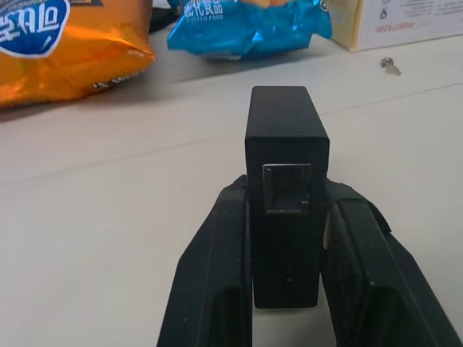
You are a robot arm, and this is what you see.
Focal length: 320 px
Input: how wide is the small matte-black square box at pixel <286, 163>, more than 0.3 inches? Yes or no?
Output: Yes
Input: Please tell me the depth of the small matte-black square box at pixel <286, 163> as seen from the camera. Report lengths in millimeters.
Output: 77 millimeters
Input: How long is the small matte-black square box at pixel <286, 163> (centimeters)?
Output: 7.4 centimeters
